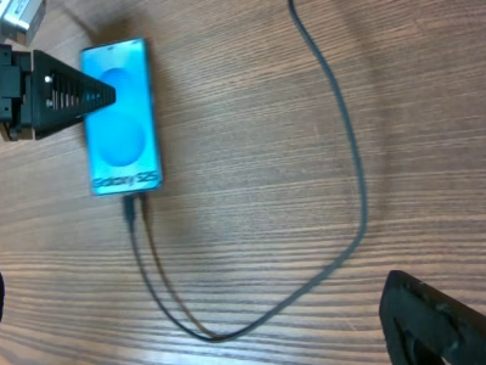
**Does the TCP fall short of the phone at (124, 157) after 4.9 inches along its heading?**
yes

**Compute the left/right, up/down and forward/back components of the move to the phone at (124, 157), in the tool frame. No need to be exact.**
The gripper should go 6 centimetres left, 9 centimetres down and 26 centimetres forward.

